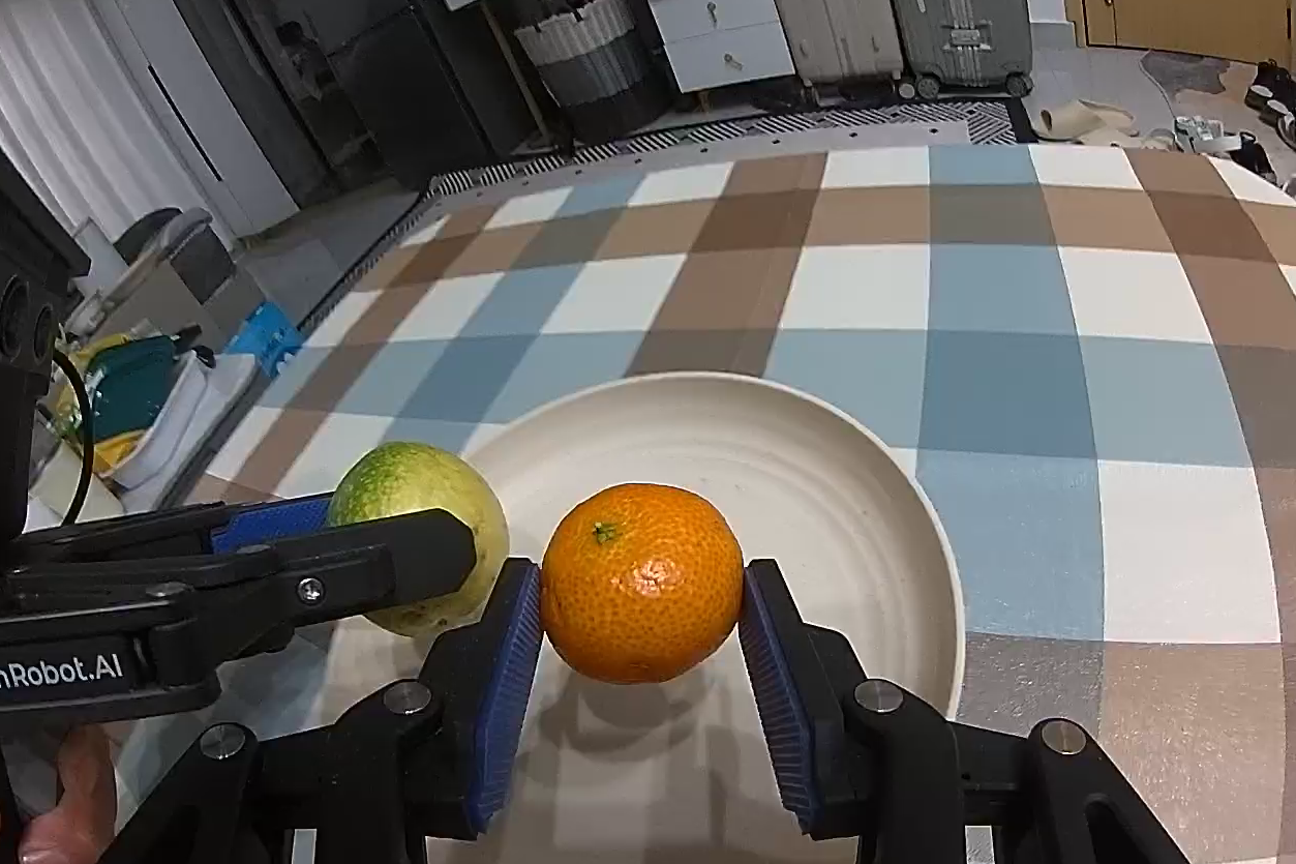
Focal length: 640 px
Estimate the orange at (x=640, y=572)'s real width, not how big it looks in the image. Give it in cm.
Answer: Approx. 3.8 cm
How much is the distance from the orange at (x=640, y=572) to the cream plate at (x=646, y=847)? Give it in cm.
Answer: Approx. 9.3 cm
What's farther from the viewpoint: the large yellow-green fruit at (x=393, y=479) or the orange at (x=640, y=572)?
Answer: The large yellow-green fruit
